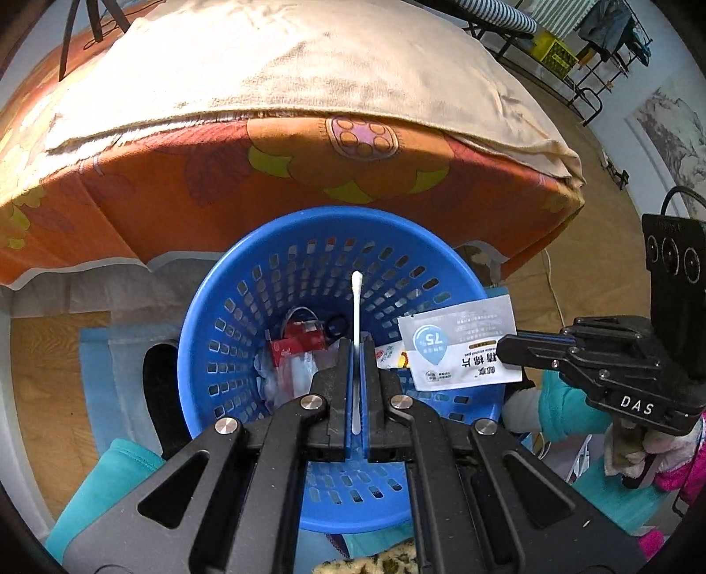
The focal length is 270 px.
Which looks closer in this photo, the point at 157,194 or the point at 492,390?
the point at 157,194

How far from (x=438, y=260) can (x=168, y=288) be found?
0.403 m

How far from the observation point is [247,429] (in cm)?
7.0

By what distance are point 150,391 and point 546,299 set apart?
0.895 meters

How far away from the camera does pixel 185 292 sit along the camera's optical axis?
14.90 inches

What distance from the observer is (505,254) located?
0.428 meters

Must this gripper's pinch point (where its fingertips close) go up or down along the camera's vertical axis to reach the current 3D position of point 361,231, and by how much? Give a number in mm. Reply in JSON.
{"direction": "up", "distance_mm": 74}

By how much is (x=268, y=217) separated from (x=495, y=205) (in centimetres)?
25.1

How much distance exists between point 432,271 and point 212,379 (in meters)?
0.207

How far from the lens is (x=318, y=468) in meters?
0.225

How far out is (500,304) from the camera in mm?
143

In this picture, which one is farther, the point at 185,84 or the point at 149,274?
the point at 149,274

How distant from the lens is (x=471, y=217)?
1.008ft

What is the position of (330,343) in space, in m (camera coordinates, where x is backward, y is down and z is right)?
(-0.393, 0.094, -0.034)

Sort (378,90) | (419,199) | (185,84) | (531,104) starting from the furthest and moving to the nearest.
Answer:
(531,104)
(419,199)
(378,90)
(185,84)

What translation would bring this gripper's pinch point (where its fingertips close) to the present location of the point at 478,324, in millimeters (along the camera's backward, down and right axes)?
(-21, -7, 76)

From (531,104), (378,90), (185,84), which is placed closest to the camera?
(185,84)

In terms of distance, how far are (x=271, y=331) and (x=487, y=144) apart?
34.7 cm

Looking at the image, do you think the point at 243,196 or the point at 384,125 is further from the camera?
the point at 243,196

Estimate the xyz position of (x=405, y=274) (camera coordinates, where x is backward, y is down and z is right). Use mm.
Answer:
(-264, -5, 51)

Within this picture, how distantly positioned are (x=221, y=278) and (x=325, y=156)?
11.2 cm

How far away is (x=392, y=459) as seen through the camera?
66 millimetres

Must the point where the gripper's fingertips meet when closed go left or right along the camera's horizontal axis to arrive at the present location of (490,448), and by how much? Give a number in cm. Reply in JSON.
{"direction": "right", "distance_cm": 3.6}

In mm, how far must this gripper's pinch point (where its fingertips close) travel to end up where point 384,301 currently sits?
204

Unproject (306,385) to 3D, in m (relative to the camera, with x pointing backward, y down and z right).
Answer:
(-0.342, 0.142, -0.062)

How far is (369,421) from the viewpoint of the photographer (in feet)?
0.234

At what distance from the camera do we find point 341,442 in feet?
0.218
